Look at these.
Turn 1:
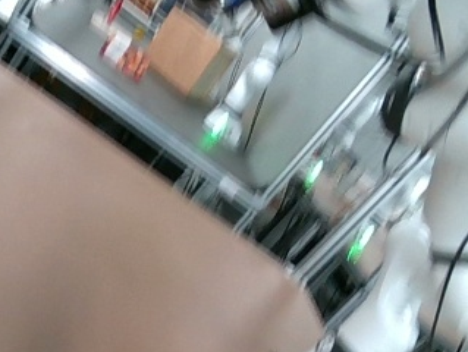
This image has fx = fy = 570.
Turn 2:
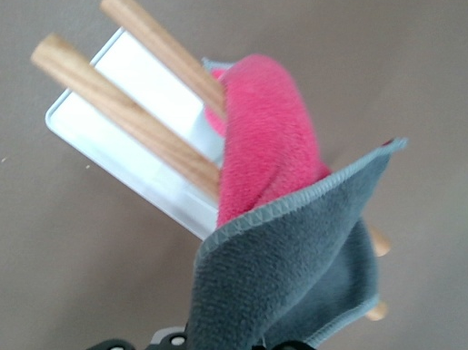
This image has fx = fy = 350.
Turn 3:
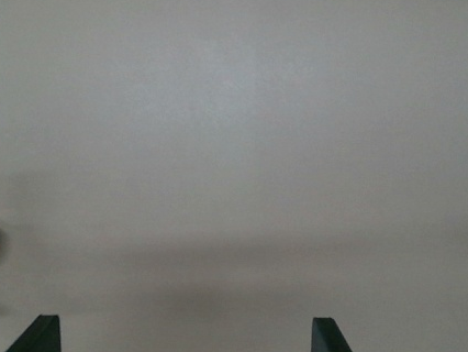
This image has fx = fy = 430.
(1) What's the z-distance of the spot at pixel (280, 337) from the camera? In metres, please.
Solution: I'd estimate 0.57 meters.
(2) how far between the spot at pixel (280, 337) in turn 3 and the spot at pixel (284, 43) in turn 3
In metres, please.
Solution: Roughly 0.38 meters in a straight line.
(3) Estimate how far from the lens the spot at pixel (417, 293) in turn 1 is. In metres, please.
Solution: Close to 1.12 meters.
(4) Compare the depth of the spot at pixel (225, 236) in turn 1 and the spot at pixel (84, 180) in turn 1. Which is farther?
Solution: It would be the spot at pixel (225, 236) in turn 1.
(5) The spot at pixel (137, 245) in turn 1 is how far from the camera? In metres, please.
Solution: Estimated at 1.13 meters.
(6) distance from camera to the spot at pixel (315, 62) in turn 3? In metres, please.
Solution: Depth: 0.55 meters.
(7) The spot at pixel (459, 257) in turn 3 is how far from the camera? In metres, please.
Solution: Maybe 0.57 meters.
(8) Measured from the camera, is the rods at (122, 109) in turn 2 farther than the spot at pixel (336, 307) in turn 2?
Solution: no
